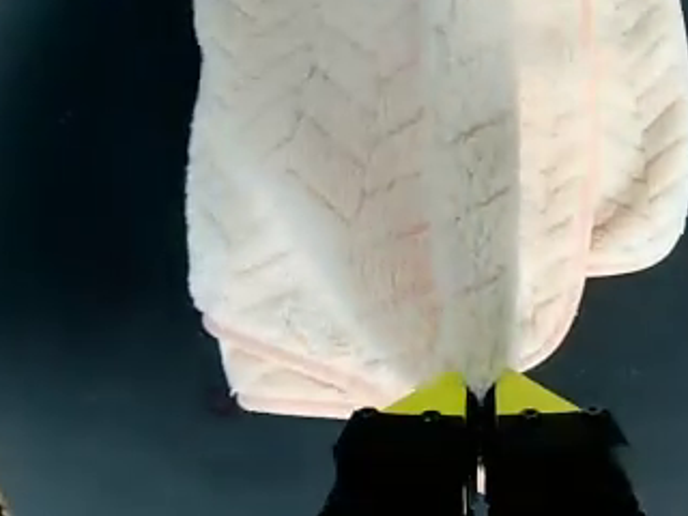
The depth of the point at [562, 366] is 190 mm.
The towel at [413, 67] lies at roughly 150 mm from the camera.
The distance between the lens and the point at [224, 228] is 180 mm.
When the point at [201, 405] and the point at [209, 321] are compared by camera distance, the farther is the point at [201, 405].
